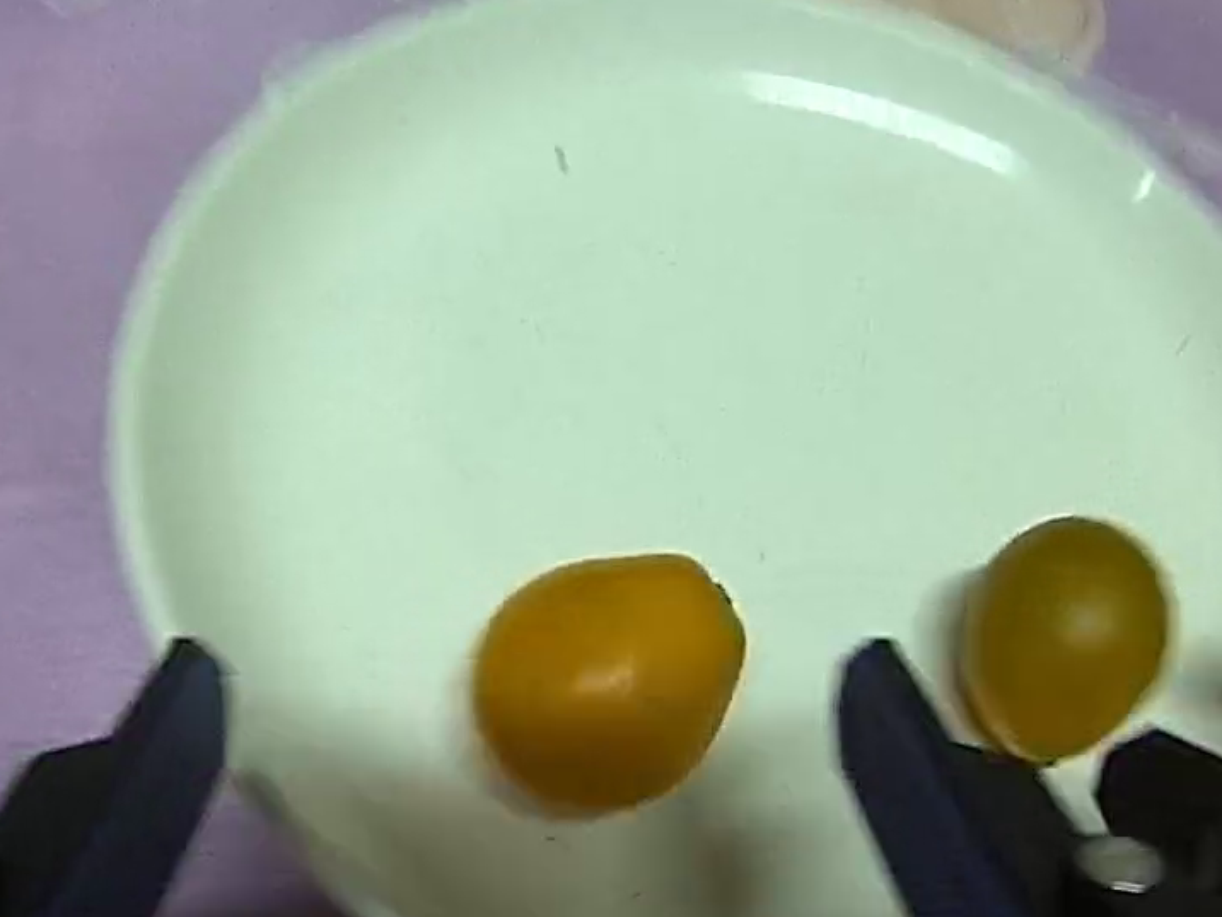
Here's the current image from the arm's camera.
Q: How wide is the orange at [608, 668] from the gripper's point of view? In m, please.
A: Around 0.038 m across.
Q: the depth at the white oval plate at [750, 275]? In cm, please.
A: Close to 23.8 cm.
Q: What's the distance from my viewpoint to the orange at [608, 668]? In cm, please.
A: Depth: 14.0 cm.
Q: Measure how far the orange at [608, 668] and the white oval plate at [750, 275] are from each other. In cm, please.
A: I get 12.3 cm.
